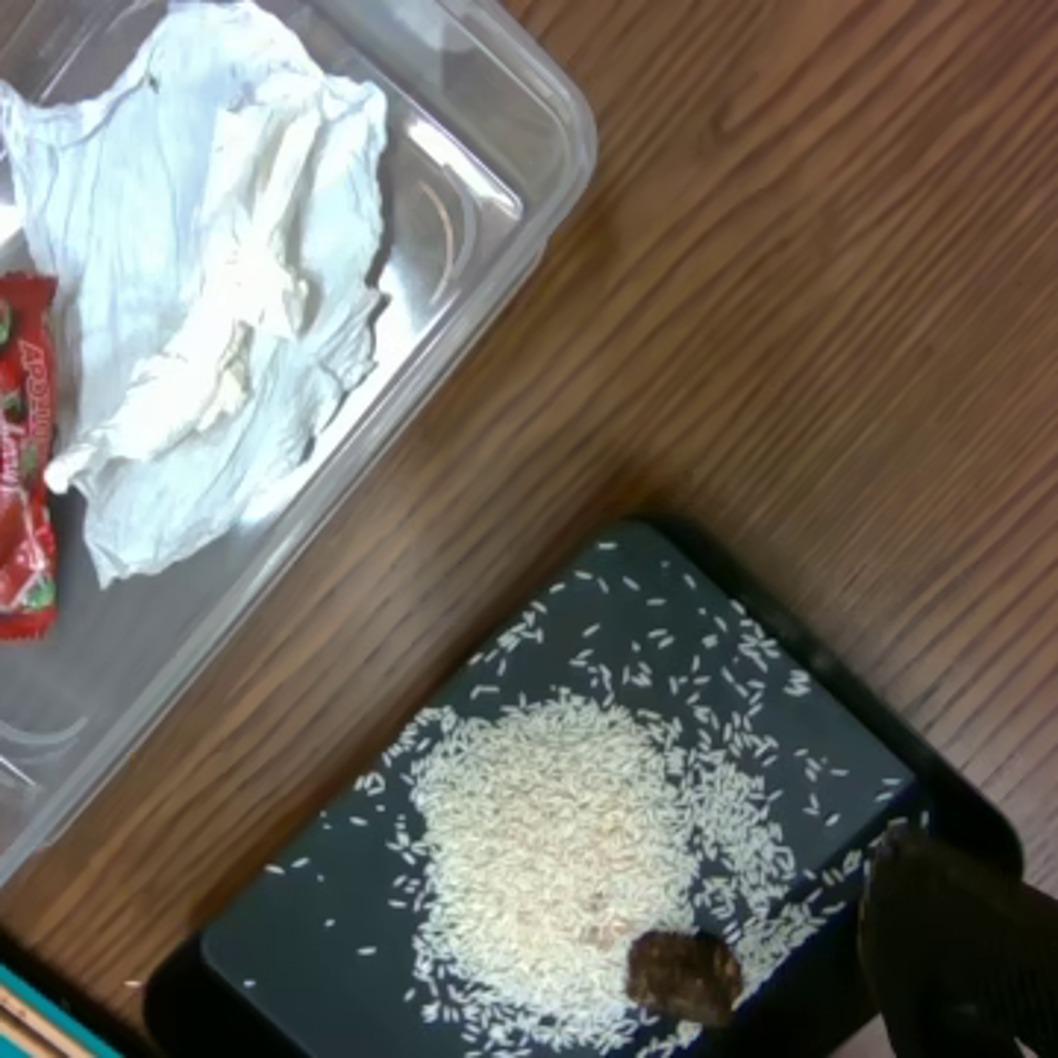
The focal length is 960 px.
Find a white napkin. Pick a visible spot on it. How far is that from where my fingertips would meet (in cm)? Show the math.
Where the fingertips would meet: at (400, 875), depth ≈ 9.5 cm
White napkin: at (192, 177), depth ≈ 32.4 cm
Ahead = object depth − fingertip depth = 32.4 − 9.5 = 22.9 cm
Right of the fingertips ≈ -7.2 cm
Down from the fingertips ≈ -15.3 cm
Total distance = √(ahead² + right² + down²) = √(22.9² + (-7.2)² + (-15.3)²) = 28.5 cm
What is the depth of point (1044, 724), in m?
0.341
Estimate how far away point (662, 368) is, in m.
0.334
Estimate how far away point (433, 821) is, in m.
0.363
